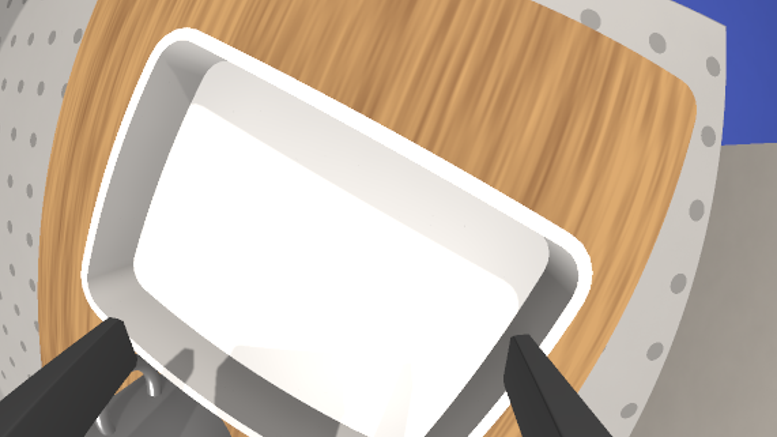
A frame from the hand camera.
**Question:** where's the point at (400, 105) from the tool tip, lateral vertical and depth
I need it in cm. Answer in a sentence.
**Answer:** To land the fingertips on the point at (400, 105), translate the gripper 2.9 centimeters to the right, 5.8 centimeters up and 10.5 centimeters forward.

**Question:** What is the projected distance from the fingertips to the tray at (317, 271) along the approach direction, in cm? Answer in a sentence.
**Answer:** Only counting the approach direction, the tray at (317, 271) is forward of the fingertip plane by 9.1 centimeters.

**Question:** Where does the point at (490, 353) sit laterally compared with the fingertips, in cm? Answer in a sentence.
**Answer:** I need to move sideways to line up with the point at (490, 353), and the move is 7.3 centimeters to the right.

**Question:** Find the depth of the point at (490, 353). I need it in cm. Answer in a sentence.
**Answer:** The point at (490, 353) appears at a camera distance of 17.5 centimeters.

